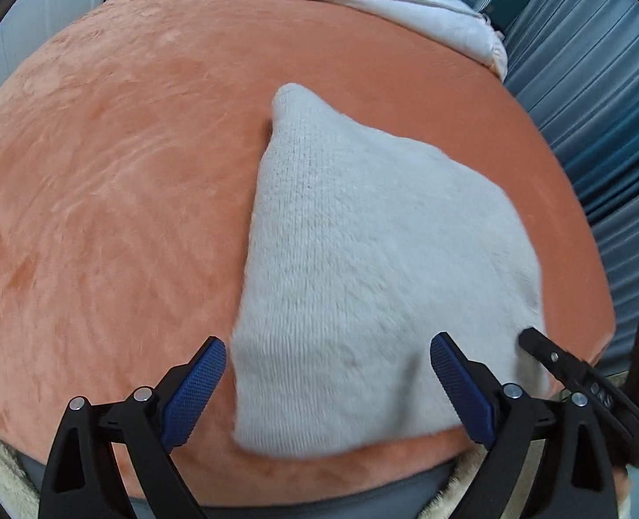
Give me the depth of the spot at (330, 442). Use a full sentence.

The depth of the spot at (330, 442) is 0.112 m.

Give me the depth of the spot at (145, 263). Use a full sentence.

The depth of the spot at (145, 263) is 0.159 m.

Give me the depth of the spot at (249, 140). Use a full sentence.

The depth of the spot at (249, 140) is 0.228 m.

